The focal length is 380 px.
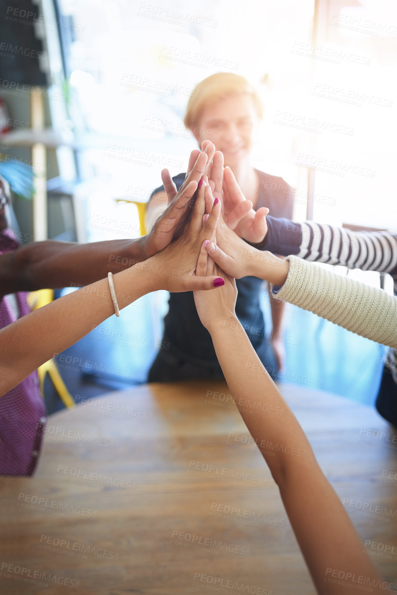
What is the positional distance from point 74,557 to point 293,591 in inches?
13.2

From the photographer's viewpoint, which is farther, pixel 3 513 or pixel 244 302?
pixel 244 302

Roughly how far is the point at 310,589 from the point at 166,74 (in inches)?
42.4

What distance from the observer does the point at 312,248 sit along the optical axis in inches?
27.6

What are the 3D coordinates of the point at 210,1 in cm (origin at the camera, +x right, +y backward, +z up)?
(3, -88, 69)

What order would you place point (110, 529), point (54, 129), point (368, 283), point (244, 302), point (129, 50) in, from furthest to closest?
point (54, 129)
point (129, 50)
point (244, 302)
point (368, 283)
point (110, 529)

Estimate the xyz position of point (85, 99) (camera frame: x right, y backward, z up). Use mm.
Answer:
(-457, -1515, 799)

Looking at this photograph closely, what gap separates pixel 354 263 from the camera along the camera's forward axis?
2.37 ft

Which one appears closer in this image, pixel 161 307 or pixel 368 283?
pixel 368 283

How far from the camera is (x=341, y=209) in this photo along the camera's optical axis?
796mm

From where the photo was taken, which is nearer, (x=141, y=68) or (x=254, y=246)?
(x=254, y=246)

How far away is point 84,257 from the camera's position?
2.30 ft

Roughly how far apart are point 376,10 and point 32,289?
85 centimetres

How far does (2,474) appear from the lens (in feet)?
2.52

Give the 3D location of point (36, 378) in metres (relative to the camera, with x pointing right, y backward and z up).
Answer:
(-0.41, -0.96, -0.21)

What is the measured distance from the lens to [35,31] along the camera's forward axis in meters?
1.86

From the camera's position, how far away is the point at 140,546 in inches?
23.6

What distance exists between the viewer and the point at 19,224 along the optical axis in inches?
102

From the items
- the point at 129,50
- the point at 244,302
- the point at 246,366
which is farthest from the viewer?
the point at 129,50

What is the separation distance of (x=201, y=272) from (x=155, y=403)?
0.44 m

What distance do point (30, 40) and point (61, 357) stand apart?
64.0 inches

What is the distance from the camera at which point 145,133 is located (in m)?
1.04

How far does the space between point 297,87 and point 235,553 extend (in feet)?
2.92
